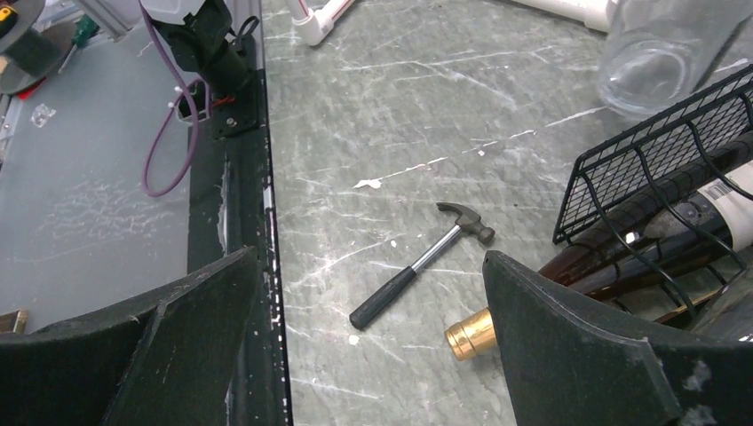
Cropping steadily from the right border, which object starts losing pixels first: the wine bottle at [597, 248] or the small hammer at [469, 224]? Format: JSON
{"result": "the wine bottle"}

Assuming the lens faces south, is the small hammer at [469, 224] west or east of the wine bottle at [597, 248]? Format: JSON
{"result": "east"}

